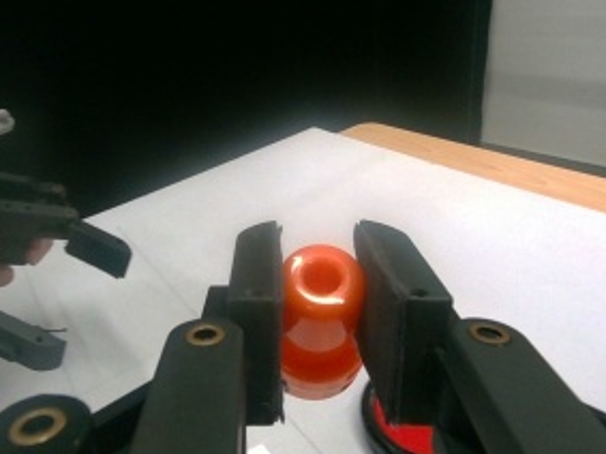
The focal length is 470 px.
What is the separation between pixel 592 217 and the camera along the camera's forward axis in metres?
0.375

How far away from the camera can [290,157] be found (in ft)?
1.819

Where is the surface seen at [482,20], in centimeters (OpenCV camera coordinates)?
(57.0, -65.9, 152.1)

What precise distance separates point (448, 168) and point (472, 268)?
0.208 metres

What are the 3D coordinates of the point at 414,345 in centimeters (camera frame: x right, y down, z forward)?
(1.8, 1.9, 7.5)

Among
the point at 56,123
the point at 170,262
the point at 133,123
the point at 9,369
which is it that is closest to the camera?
the point at 9,369

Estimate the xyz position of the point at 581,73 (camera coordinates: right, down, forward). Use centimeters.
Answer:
(86.1, -47.5, 149.3)

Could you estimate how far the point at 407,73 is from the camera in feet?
4.506

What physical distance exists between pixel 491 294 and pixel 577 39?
1.478 m

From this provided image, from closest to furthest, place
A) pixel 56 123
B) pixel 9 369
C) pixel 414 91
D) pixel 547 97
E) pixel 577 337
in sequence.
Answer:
pixel 577 337 → pixel 9 369 → pixel 56 123 → pixel 414 91 → pixel 547 97

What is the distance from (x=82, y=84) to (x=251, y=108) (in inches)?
11.27

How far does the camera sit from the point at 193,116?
2.414 ft

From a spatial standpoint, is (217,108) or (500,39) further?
(500,39)

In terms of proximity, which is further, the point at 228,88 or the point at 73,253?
the point at 228,88

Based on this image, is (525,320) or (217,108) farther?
(217,108)

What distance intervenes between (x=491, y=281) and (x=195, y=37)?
61.6 centimetres

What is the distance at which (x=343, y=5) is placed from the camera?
104.3cm

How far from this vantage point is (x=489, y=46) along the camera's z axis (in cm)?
164.8

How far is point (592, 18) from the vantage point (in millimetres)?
1409

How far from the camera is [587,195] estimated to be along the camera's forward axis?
0.440m

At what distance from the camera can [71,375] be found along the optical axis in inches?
11.55

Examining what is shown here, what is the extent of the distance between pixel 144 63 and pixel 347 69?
1.859 feet

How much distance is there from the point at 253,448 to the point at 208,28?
0.692 m
